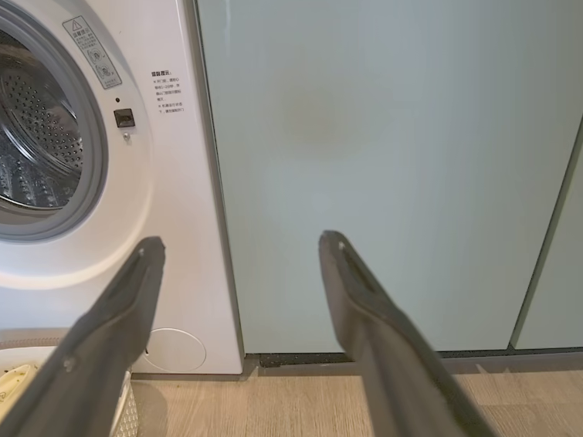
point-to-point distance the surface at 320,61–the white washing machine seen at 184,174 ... 20.2 centimetres
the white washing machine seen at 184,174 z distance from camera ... 44.8 centimetres
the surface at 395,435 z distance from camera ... 6.7 centimetres
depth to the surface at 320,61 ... 39.0 centimetres
